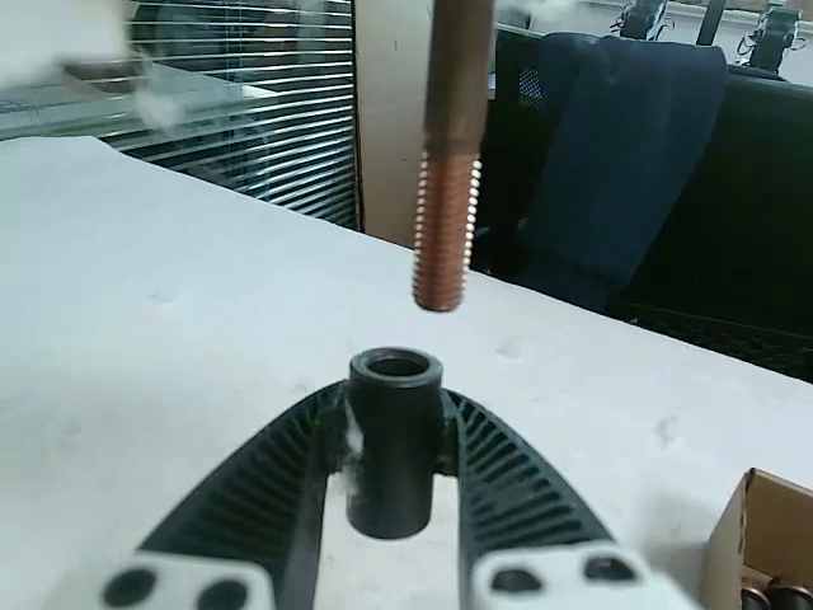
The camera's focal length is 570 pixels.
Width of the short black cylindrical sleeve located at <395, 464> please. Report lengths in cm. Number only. 1.9
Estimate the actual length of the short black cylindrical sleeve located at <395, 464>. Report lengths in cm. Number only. 4.2
